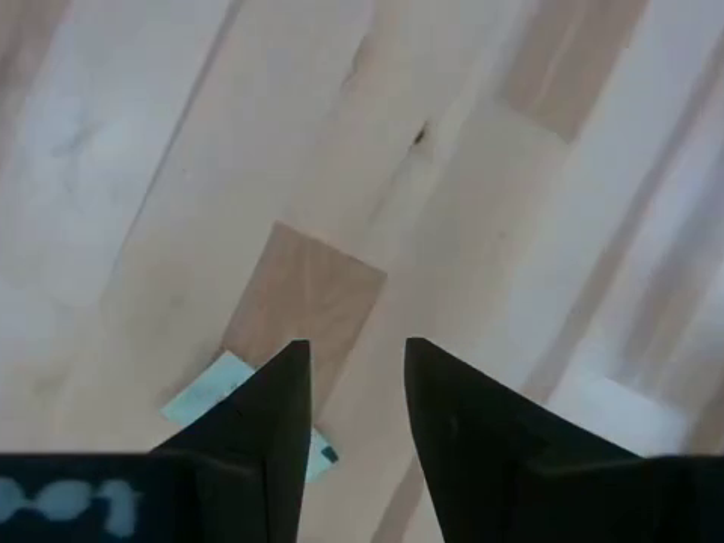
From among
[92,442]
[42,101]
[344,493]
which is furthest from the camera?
[344,493]

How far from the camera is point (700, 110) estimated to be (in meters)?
0.211

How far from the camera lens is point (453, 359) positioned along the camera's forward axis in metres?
0.095

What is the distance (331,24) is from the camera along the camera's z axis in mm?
166

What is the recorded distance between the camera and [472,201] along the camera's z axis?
191 mm

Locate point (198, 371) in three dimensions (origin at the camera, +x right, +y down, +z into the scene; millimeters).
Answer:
(-60, 37, 174)

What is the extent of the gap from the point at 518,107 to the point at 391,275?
79 mm

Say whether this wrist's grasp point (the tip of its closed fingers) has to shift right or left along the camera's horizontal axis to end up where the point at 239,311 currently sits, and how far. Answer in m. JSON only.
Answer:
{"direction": "left", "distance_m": 0.045}

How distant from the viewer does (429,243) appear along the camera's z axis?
0.189 meters

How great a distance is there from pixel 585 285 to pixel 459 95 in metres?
0.095

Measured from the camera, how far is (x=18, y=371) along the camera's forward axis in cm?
15.7

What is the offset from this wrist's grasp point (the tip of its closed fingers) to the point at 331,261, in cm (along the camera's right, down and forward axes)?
(-1.2, -2.4, 7.0)

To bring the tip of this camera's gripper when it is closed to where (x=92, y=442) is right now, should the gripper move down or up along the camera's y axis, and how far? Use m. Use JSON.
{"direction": "down", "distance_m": 0.042}

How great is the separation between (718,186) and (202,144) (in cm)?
21.3

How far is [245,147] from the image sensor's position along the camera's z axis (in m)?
0.165

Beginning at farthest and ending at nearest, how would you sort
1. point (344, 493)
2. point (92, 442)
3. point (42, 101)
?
point (344, 493) > point (92, 442) > point (42, 101)

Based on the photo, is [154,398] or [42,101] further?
[154,398]

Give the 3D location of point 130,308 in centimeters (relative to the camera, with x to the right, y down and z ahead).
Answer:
(-8.1, 1.3, 16.3)

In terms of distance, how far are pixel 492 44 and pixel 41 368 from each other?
198 mm

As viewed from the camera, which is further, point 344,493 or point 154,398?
point 344,493

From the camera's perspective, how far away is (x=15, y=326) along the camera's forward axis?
0.506 feet

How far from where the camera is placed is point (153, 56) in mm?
153

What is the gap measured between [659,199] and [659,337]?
6.1 centimetres

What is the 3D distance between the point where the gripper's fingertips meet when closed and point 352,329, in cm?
7.7

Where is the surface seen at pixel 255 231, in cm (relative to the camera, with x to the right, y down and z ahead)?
(-3.8, -1.4, 17.1)

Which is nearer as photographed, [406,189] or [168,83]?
[168,83]

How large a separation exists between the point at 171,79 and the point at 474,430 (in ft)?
0.471
